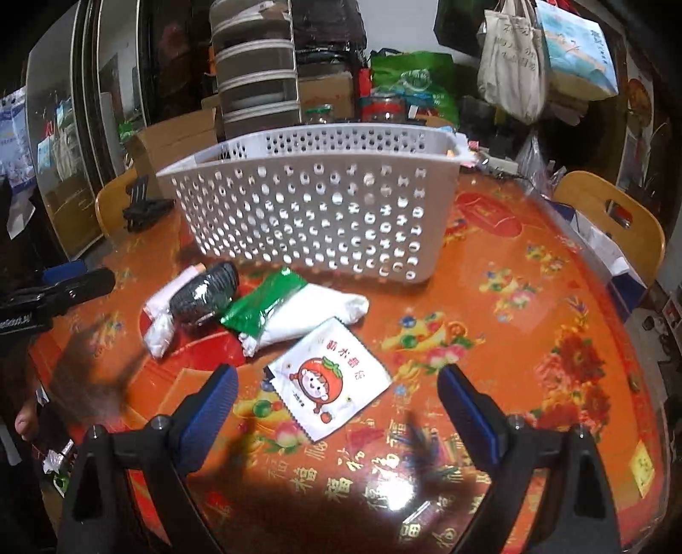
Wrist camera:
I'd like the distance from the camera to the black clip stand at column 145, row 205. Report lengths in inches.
16.2 in
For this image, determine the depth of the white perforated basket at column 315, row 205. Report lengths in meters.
0.191 m
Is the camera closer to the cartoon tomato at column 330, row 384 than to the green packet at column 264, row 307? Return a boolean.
true
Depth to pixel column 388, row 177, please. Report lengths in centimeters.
16.1 cm
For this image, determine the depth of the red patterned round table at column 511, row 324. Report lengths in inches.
7.8 in
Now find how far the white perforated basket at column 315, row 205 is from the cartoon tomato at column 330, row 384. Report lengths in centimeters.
12.9 cm
